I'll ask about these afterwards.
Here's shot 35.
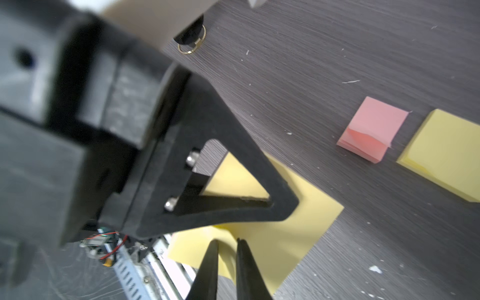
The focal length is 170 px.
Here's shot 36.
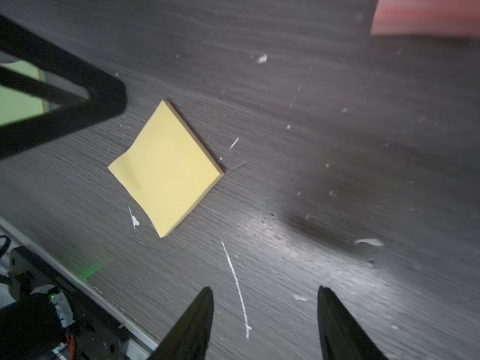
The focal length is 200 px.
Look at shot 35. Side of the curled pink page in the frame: right.
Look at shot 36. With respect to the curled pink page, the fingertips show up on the left side of the frame.
